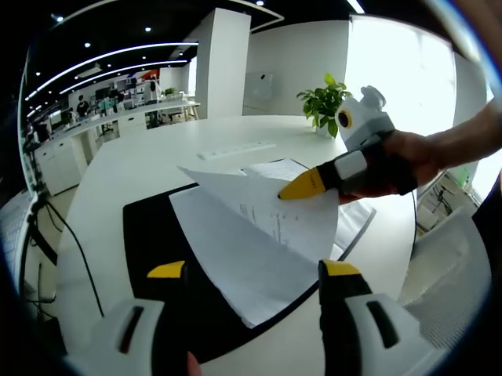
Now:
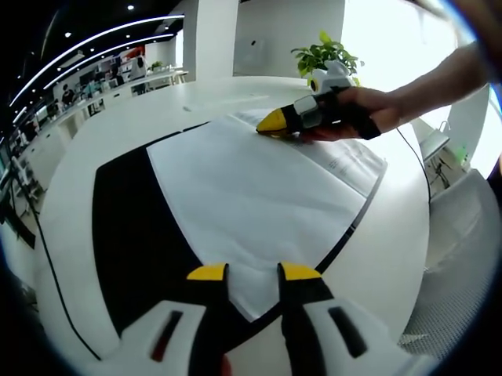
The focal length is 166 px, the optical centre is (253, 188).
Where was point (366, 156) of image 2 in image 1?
[354, 209]
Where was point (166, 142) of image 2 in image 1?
[188, 193]
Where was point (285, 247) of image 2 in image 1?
[274, 286]
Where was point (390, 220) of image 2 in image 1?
[365, 266]
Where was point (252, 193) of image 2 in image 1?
[255, 246]
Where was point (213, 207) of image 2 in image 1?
[226, 256]
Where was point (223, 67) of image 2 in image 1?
[234, 101]
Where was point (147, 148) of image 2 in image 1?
[170, 196]
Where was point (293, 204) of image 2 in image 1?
[284, 256]
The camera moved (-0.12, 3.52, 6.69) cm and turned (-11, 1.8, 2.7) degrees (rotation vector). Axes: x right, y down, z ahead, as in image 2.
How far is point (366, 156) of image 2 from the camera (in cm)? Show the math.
Match in image 1: (354, 209)
Lens distortion: too large to triangulate
Estimated depth ≈ 25.2 cm
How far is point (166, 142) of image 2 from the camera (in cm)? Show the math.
Match in image 1: (188, 193)
Lens distortion: too large to triangulate
Estimated depth ≈ 25.3 cm
